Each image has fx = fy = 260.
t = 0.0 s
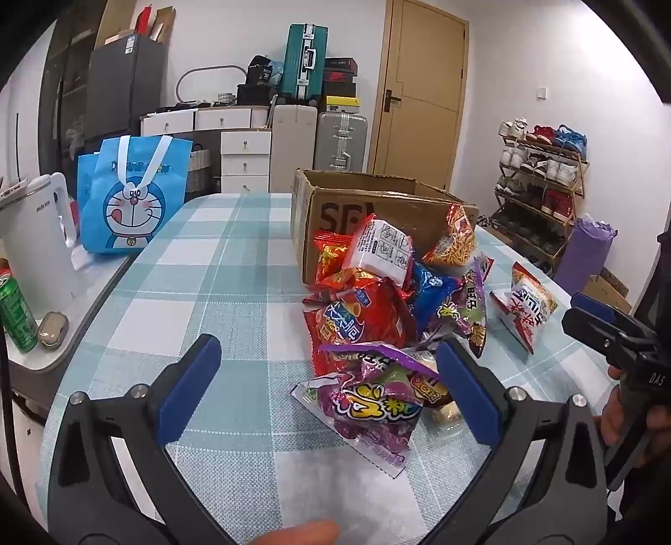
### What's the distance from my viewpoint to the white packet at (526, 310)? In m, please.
approximately 0.24 m

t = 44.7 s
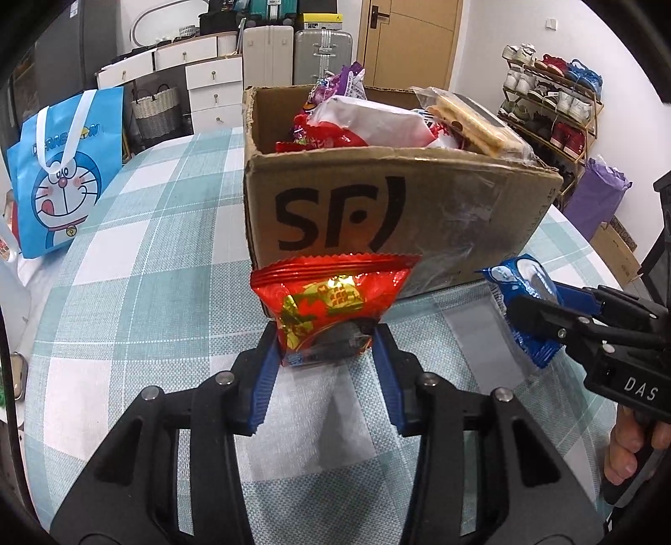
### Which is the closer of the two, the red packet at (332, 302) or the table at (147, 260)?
the red packet

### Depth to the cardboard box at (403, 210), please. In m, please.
approximately 0.13 m

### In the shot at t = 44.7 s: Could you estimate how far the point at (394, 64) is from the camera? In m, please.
approximately 1.87 m

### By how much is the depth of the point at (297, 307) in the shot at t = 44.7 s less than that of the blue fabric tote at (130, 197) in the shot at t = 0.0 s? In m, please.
0.38 m

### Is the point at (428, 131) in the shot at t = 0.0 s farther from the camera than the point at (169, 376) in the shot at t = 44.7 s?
yes

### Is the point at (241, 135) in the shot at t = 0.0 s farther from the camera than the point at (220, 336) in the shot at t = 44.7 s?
yes

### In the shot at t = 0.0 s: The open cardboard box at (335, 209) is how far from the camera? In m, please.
approximately 0.28 m

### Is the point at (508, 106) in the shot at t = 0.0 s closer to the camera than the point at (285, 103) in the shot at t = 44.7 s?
no

